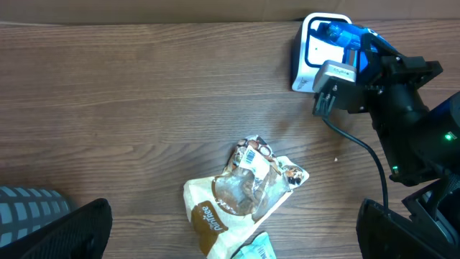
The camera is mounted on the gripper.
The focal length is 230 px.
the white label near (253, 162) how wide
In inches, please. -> 1.2 in
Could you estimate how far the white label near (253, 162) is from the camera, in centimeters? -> 38.4 cm
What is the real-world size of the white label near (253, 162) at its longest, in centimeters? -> 5.0 cm
